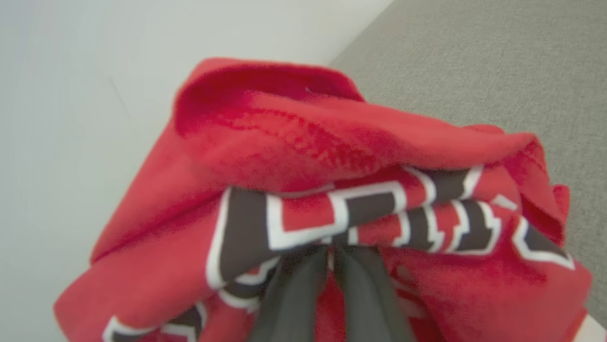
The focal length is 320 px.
[request] Compare the point at (73, 37) with the point at (189, 10): which one is closer to the camera?
[reply] The point at (73, 37) is in front.
[request] What's the length of the vector from the point at (27, 245) to the point at (189, 10)? No need to be exact.
[reply] 0.30 m or so.
[request] In this picture, how far from the camera is the point at (45, 341)? No need to be exact.
[reply] That's 0.37 m.
[request] Where along the depth axis is the point at (4, 282), counting from the camera? No need to be exact.
[reply] It's roughly 0.32 m from the lens.
[request] Please determine how far apart the point at (4, 282) and the point at (189, 10) are. No need to be exact.
[reply] Best guess: 0.35 m.
[request] i need the depth for the point at (27, 245)
No need to be exact.
[reply] Its depth is about 0.33 m.
[request] How far away does the point at (89, 191) sit from the point where this was shot? No need to be exact.
[reply] It's roughly 0.36 m from the lens.
